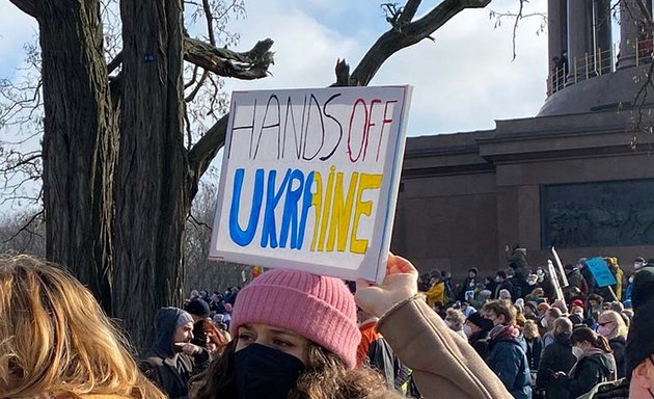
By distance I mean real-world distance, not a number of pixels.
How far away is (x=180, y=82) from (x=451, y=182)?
21.1m

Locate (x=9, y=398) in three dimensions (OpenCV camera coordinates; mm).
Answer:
(-470, 295, 1531)

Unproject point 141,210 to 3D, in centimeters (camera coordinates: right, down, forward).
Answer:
(-136, 8, 755)

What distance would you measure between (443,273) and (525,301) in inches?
250

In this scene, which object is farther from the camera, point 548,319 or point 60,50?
point 548,319

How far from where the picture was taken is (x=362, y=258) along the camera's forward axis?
2.88 m

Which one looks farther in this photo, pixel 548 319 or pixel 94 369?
pixel 548 319

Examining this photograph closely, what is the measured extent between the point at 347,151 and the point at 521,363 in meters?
6.12

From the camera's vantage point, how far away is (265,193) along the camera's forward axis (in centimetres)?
318

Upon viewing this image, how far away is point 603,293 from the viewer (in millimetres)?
19156

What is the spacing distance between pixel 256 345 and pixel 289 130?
30.2 inches

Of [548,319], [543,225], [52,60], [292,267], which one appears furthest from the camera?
[543,225]

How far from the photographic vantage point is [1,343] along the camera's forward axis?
156cm

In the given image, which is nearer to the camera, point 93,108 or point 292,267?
point 292,267

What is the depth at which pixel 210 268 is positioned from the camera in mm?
72875

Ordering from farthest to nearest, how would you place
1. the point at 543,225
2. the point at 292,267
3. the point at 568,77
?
the point at 568,77 → the point at 543,225 → the point at 292,267

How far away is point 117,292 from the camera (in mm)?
7504

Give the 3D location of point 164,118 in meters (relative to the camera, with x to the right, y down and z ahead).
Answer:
(-1.22, -0.60, 7.73)

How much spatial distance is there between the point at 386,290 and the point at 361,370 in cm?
24

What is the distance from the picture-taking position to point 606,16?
10.4m

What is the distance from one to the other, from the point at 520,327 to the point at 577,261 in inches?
537

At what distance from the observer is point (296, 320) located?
2752 mm

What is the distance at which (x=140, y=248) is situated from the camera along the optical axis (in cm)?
750
